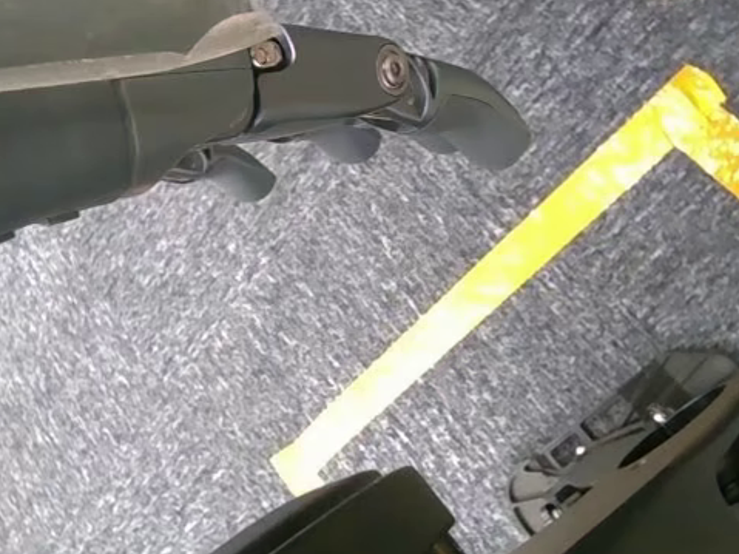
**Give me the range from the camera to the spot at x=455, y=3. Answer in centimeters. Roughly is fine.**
73 cm

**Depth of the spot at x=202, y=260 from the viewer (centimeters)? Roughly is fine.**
86 cm

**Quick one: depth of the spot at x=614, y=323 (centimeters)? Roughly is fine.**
65 cm

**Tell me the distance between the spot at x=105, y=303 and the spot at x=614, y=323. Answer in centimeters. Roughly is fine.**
68 cm

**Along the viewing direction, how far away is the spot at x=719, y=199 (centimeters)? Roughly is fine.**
62 cm

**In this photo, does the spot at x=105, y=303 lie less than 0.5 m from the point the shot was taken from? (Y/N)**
N

